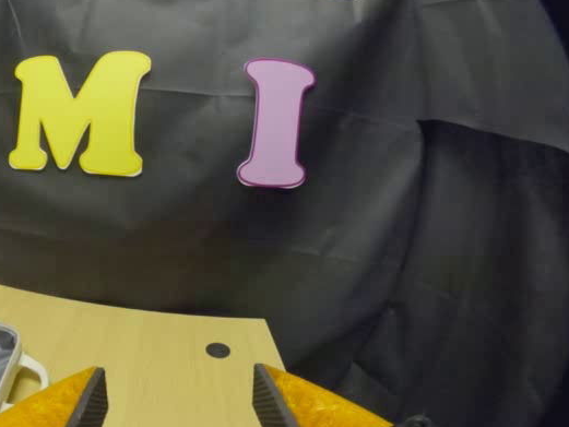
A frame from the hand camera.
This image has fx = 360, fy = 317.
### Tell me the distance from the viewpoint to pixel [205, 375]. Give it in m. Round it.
0.58 m

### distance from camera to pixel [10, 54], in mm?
544 mm

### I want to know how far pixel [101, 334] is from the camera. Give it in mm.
604 mm

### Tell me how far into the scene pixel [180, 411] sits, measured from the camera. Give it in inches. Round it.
18 in

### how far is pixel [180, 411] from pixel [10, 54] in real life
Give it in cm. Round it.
98 cm

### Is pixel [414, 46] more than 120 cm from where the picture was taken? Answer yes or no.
No

